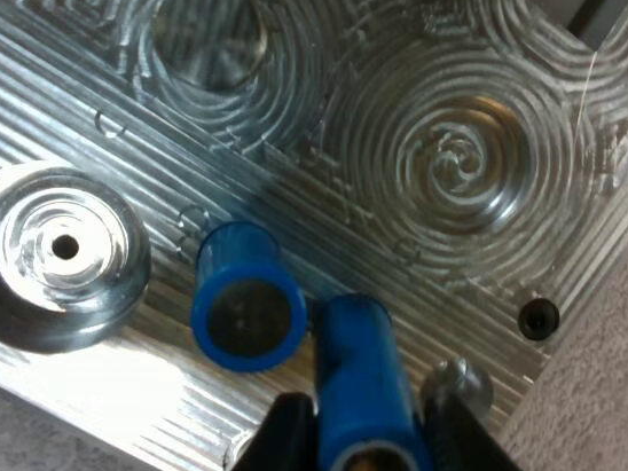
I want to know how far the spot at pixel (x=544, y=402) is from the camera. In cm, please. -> Approximately 23.2 centimetres.
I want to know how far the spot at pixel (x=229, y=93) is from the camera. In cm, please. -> Approximately 14.5 centimetres.
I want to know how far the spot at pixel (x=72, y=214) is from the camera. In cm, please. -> Approximately 14.5 centimetres.
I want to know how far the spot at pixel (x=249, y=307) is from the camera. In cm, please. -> Approximately 11.0 centimetres.
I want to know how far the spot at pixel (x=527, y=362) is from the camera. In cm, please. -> Approximately 16.7 centimetres.
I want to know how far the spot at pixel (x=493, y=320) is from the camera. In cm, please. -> Approximately 16.3 centimetres.
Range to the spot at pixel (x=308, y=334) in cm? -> Somewhere near 15.7 centimetres.
